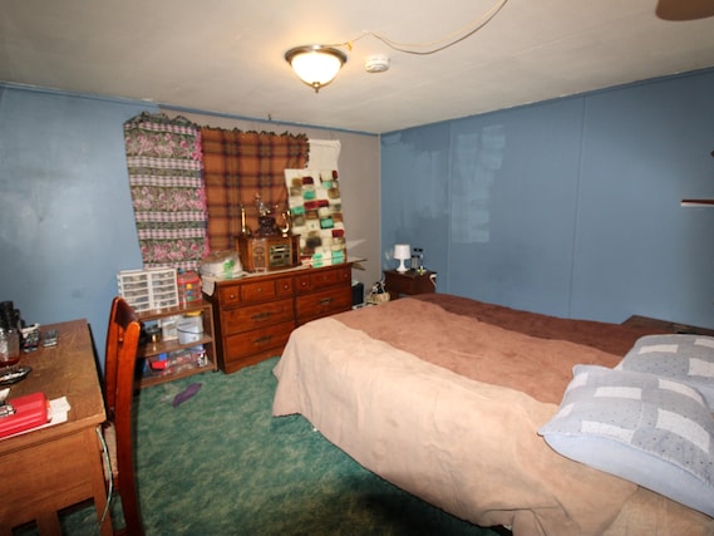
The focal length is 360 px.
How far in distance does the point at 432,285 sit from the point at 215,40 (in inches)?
133

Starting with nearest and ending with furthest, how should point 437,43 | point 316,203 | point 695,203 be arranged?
point 437,43, point 695,203, point 316,203

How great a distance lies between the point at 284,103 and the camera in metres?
3.34

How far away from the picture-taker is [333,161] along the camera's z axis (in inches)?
181

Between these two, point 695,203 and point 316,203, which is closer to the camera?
point 695,203

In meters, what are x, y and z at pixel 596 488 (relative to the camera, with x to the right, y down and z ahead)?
(0.80, 0.73, 1.18)

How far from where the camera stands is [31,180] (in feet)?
9.26

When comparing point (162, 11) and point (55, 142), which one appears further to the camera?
point (55, 142)

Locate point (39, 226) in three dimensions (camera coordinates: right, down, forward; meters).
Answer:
(-2.52, -0.33, 2.88)

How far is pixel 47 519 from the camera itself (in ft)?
4.13

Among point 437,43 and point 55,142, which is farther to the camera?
point 55,142

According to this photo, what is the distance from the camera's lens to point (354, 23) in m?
1.83

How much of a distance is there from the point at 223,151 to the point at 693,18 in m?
3.60

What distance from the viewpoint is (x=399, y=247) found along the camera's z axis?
15.1ft

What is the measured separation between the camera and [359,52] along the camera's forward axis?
86.2 inches

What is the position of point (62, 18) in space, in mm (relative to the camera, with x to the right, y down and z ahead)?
(-1407, -1193, 1729)

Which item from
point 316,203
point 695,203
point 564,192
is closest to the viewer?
point 695,203

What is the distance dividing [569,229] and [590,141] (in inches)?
31.6

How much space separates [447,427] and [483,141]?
3.34 m

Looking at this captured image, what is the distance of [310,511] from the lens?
6.10 feet

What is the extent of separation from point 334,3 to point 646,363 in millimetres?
2205

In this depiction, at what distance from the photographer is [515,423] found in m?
1.45

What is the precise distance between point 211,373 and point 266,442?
1.28 metres
